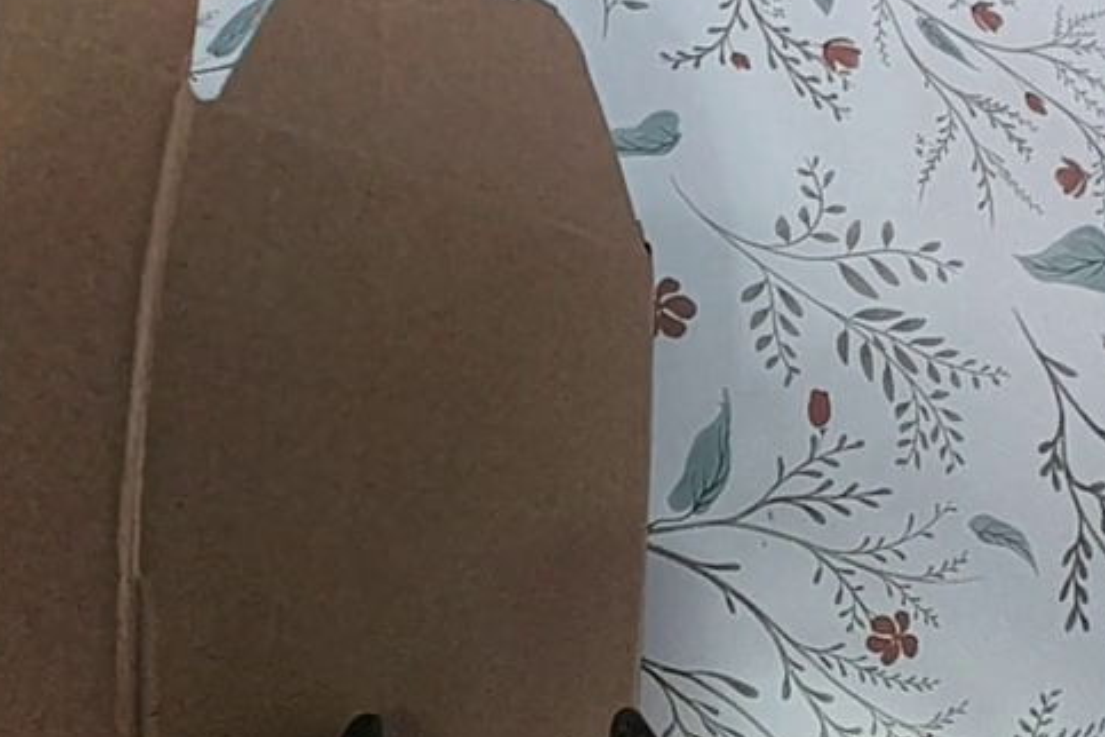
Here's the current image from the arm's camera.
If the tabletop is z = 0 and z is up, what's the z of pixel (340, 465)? approximately 112 mm
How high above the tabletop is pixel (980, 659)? approximately 0 mm
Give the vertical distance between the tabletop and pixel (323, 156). approximately 118 mm
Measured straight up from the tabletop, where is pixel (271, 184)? approximately 125 mm
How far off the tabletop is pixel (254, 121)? approximately 128 mm
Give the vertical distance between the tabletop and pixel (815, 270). approximately 0 mm
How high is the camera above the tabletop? approximately 199 mm
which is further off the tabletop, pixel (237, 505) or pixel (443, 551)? pixel (237, 505)
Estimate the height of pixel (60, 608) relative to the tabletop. approximately 141 mm
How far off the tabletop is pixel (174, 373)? approximately 133 mm
